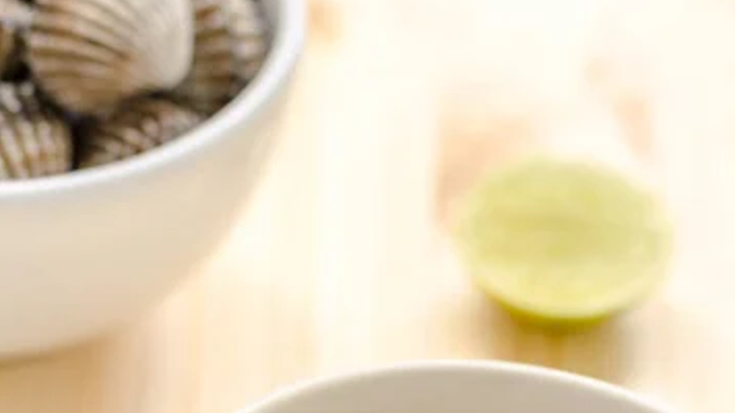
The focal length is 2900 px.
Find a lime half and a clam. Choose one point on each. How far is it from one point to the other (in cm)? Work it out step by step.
Lime half: at (564, 240), depth ≈ 60.6 cm
Clam: at (110, 29), depth ≈ 55.2 cm
Difference in the image plane ≈ 9.8 cm
Depth difference = 60.6 - 55.2 = 5.4 cm
Total distance = √(difference in the image plane² + depth difference²) = √(9.8² + 5.4²) = 11.2 cm
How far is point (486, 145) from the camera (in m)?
0.65
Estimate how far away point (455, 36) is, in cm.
69.1
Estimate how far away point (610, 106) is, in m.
0.67
